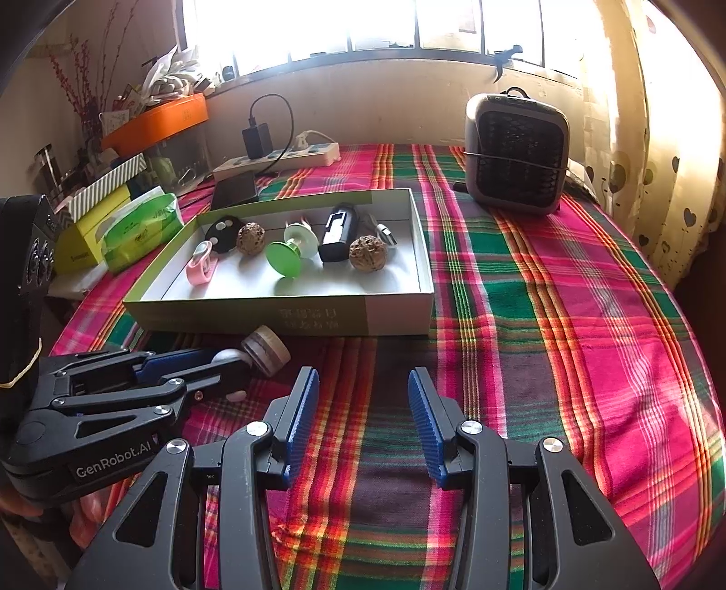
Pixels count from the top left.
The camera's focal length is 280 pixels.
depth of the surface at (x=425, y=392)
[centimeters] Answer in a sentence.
The camera is separated from the surface at (x=425, y=392) by 9.8 cm.
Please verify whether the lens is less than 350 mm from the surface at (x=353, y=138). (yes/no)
no
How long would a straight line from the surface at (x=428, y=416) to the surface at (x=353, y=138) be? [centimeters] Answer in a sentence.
distance from the surface at (x=428, y=416) to the surface at (x=353, y=138) is roughly 60.9 cm
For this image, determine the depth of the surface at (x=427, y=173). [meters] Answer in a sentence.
In this image, the depth of the surface at (x=427, y=173) is roughly 0.373 m.
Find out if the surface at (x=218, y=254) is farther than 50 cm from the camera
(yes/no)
no
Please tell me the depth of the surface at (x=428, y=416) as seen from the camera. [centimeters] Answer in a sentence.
The depth of the surface at (x=428, y=416) is 8.5 cm.
